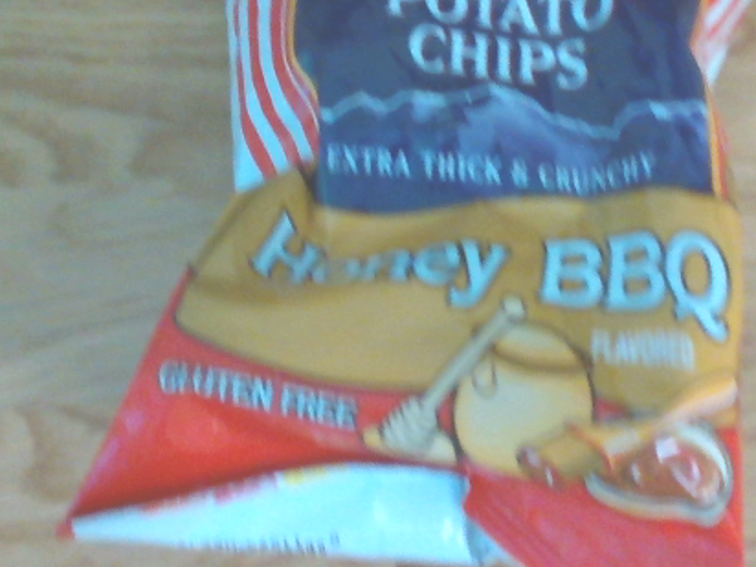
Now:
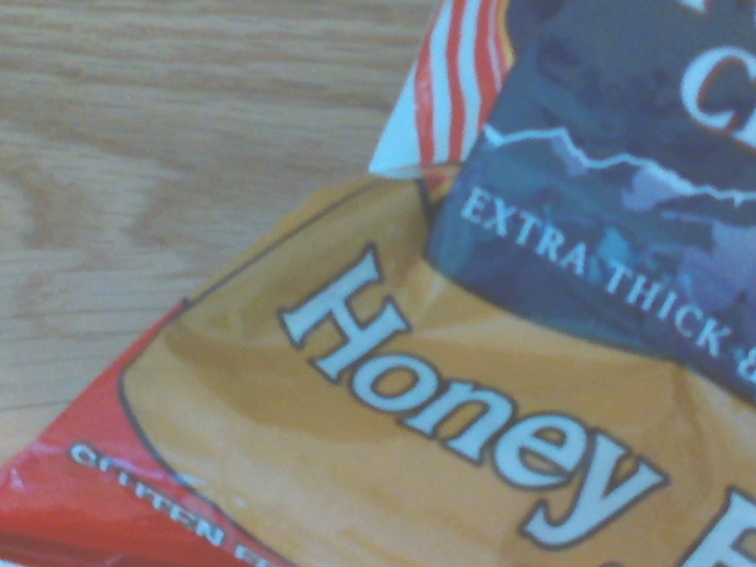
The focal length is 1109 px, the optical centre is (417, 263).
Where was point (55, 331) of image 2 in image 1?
[82, 240]
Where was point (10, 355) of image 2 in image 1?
[48, 261]
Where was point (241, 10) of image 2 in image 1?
[200, 8]
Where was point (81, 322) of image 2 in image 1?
[101, 232]
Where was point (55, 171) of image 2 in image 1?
[71, 128]
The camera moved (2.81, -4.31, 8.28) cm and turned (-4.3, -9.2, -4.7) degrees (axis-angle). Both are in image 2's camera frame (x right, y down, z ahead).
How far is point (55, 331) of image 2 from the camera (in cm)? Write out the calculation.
Same point in image 1: (82, 240)
Lens distortion: small
With the camera's turn undone = (82, 240) rotated by (4.3, 9.2, 4.7) degrees = (274, 139)
Parallax in x = 274 − 55 = 219 px
Pixels from centre = 274 − 417 = -143 px
Depth = (focal length × move right − pixels from centre × move ahead) / parallax = (1109 × 2.81 − (-143) × 8.28) / 219 = (3116.29 − (-1184.04)) / 219 = 4300.33 / 219 = 19.6 cm
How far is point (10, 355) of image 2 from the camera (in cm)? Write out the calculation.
Same point in image 1: (48, 261)
Lens distortion: small
With the camera's turn undone = (48, 261) rotated by (4.3, 9.2, 4.7) degrees = (241, 157)
Parallax in x = 241 − 10 = 231 px
Pixels from centre = 241 − 417 = -176 px
Depth = (focal length × move right − pixels from centre × move ahead) / parallax = (1109 × 2.81 − (-176) × 8.28) / 231 = (3116.29 − (-1457.28)) / 231 = 4573.57 / 231 = 19.8 cm
